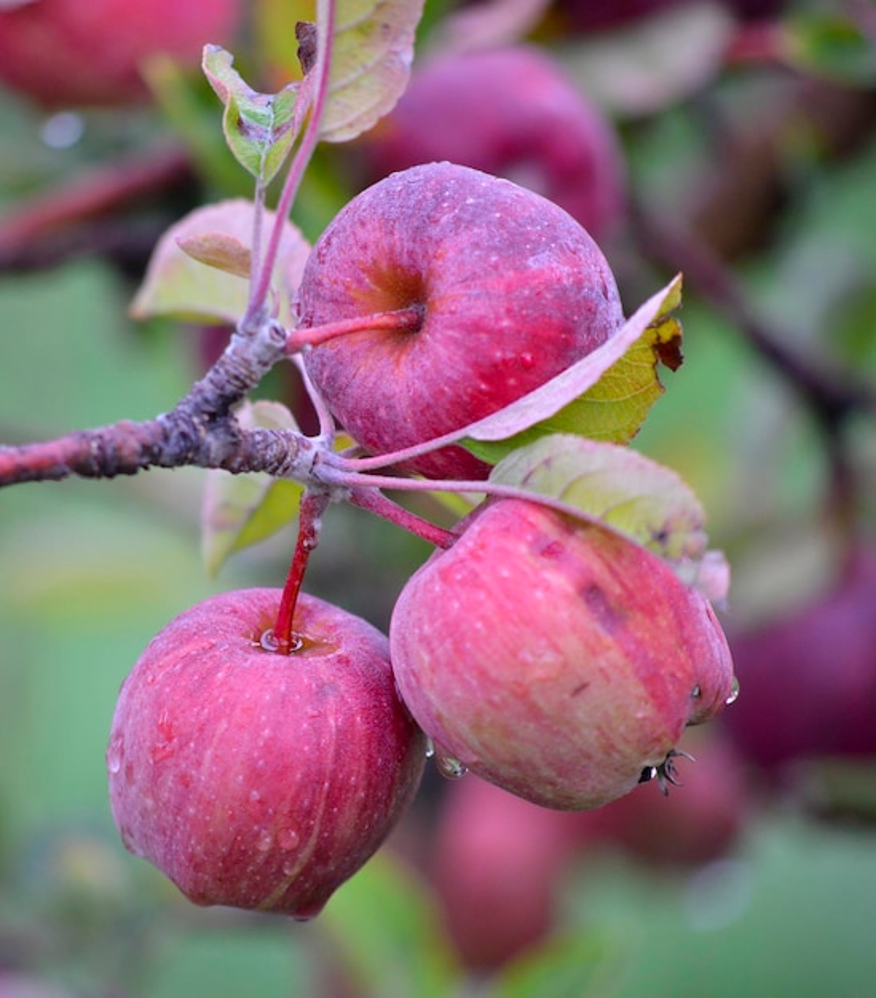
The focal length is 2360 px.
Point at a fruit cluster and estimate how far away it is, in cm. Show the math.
Pixel: (465, 628)
Opposite edges: (299, 915), (554, 208)
Apparent size = √((554 - 299)² + (915 - 208)²) = 752 px
Actual size ≈ 14.2 cm
Depth = focal length × actual size / apparent size = 2360 × 14.2 / 752 = 44.6 cm
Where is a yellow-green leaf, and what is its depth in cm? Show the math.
Pixel: (613, 491)
Opposite edges: (517, 450), (704, 530)
Apparent size = √((704 - 517)² + (530 - 450)²) = 203 px
Actual size ≈ 3.7 cm
Depth = focal length × actual size / apparent size = 2360 × 3.7 / 203 = 43.0 cm
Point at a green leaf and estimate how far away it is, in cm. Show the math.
Pixel: (594, 388)
Opposite edges: (482, 458), (680, 330)
Apparent size = √((680 - 482)² + (458 - 330)²) = 236 px
Actual size ≈ 4.4 cm
Depth = focal length × actual size / apparent size = 2360 × 4.4 / 236 = 44.0 cm
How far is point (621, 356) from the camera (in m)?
0.44
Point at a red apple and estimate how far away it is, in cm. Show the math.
Pixel: (556, 656)
Opposite edges: (399, 601), (715, 713)
Apparent size = √((715 - 399)² + (713 - 601)²) = 335 px
Actual size ≈ 6.1 cm
Depth = focal length × actual size / apparent size = 2360 × 6.1 / 335 = 43.0 cm
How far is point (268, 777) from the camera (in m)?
0.44
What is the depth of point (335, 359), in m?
0.46
